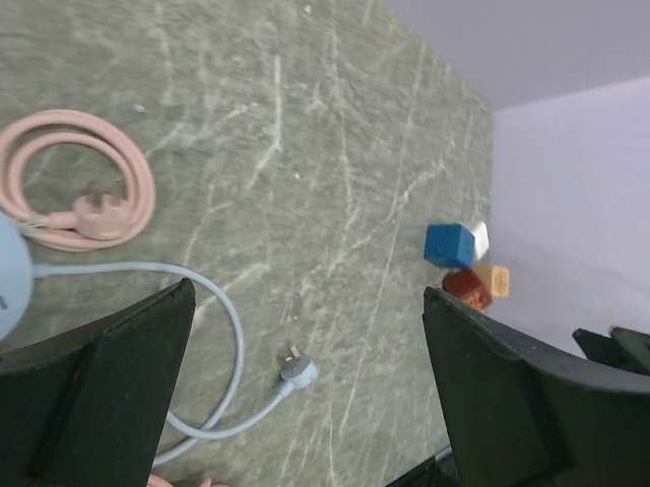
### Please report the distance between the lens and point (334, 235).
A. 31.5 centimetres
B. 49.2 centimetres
B

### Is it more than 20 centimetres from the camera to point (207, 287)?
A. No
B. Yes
B

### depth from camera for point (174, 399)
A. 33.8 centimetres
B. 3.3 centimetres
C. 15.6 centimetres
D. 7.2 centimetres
A

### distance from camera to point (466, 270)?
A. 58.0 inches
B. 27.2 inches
B

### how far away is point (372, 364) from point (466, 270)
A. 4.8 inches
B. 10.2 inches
B

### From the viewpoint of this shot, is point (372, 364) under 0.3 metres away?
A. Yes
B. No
B

